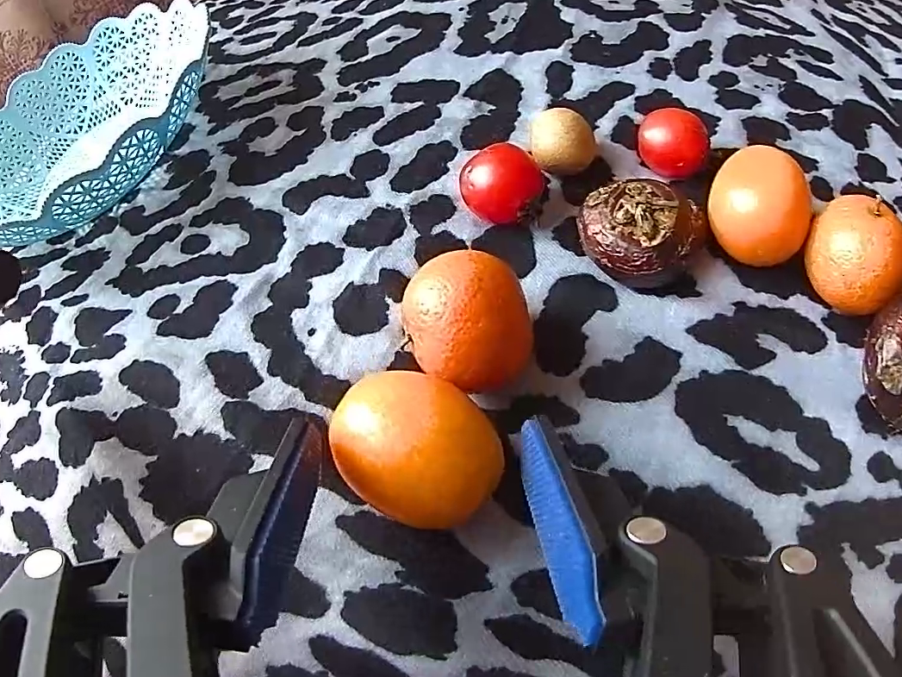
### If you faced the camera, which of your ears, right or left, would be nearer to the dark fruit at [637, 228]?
left

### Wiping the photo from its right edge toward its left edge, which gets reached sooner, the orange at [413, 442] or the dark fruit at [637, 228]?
the dark fruit

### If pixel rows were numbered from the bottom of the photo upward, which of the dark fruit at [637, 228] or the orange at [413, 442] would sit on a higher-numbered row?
the dark fruit

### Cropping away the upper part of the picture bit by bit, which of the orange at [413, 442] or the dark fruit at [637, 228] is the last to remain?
the orange

